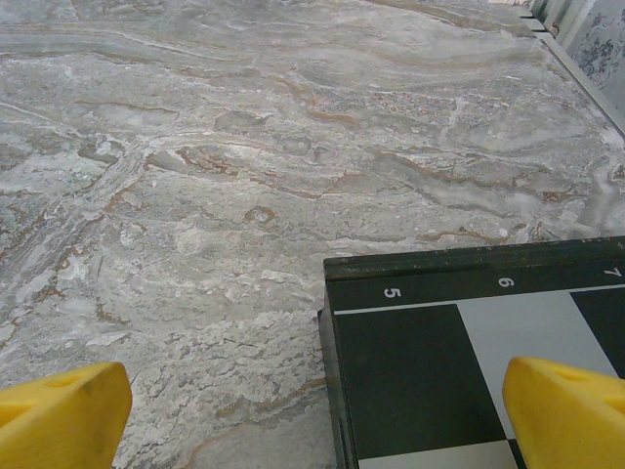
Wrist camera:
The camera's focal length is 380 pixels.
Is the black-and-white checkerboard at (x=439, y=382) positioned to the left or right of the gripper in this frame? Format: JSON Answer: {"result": "right"}
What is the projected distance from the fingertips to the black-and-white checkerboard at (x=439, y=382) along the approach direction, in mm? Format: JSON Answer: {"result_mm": 10}
